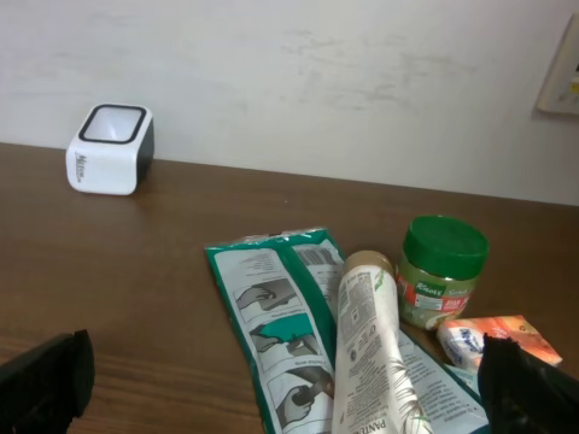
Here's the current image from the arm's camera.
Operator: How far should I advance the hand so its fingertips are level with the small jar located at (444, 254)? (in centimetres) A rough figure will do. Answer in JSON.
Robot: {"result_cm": 19}
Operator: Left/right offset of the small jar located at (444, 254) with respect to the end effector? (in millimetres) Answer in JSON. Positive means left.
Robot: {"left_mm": -130}
